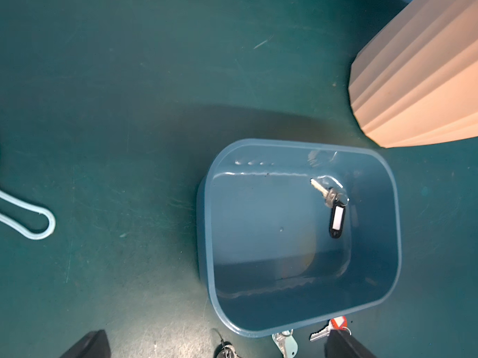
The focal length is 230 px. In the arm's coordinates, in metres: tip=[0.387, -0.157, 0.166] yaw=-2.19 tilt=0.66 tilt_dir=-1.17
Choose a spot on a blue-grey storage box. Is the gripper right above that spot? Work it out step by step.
Blue-grey storage box: pixel (285, 277)
Where the gripper would land: (161, 263)
Error right in the picture: about 0.149 m
Error up in the picture: about -0.026 m
Picture right, in the arm's axes = (cos(yaw), sin(yaw)) = (cos(-2.19), sin(-2.19)) = (-0.580, -0.814)
Picture up, in the arm's axes = (-sin(yaw), cos(yaw)) = (0.814, -0.580)
Move = error right * picture right + error up * picture up = 0.149 * (-0.580, -0.814) + (-0.026) * (0.814, -0.580) = (-0.108, -0.106) m
New position = tip + move = (0.387, -0.157) + (-0.108, -0.106) = (0.279, -0.263) m
Length of the move = sqrt((-0.108)^2 + (-0.106)^2) = 0.151 m
Lined up (within 0.02 m)? 0.151 >= 0.02, so no
